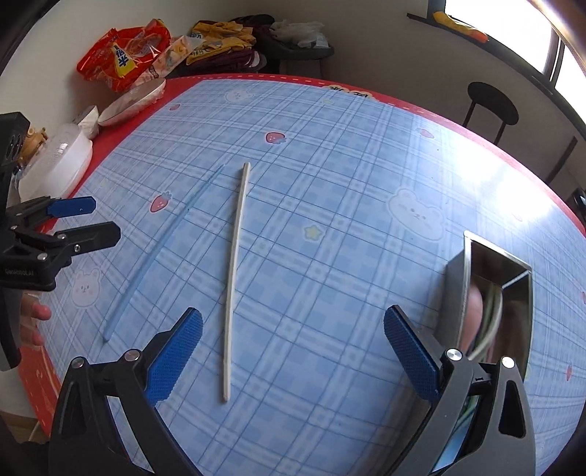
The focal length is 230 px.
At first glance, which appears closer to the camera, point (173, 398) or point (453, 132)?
point (173, 398)

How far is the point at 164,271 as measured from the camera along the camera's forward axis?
0.616ft

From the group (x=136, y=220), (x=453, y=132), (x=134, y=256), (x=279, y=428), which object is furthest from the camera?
(x=453, y=132)

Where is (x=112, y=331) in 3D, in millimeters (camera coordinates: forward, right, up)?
(159, -177, -87)

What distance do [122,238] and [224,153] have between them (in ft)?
0.537

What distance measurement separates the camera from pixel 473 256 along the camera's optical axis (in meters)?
0.145

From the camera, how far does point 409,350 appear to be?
0.256ft

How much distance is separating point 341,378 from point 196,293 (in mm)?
136

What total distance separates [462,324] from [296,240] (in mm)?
150

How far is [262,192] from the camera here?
0.733ft

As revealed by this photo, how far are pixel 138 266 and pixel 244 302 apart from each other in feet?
0.400

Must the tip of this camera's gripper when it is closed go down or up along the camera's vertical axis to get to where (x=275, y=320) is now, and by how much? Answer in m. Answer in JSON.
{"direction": "down", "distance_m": 0.022}

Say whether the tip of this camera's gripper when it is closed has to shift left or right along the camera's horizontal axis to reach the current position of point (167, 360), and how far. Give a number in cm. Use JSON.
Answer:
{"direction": "left", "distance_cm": 4.9}

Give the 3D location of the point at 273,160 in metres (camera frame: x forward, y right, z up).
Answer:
(0.247, -0.021, 0.096)

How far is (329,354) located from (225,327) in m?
0.083

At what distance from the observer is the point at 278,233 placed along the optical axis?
200mm

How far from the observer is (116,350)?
150 millimetres

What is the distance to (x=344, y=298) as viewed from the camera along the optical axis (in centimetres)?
17.0

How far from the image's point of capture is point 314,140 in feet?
0.859

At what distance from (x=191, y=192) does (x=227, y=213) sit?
0.059m

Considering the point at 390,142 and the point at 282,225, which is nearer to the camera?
the point at 282,225

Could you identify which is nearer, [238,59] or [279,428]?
[279,428]

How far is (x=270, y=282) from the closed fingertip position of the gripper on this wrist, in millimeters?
53

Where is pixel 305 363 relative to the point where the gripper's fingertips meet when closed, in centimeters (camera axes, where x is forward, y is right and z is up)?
(1.9, 0.9, -5.1)

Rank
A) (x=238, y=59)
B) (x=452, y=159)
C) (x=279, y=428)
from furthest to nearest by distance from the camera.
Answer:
(x=238, y=59), (x=452, y=159), (x=279, y=428)

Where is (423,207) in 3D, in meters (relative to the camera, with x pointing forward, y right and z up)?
(0.207, 0.140, 0.038)

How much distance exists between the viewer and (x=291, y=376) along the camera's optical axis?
0.143 m
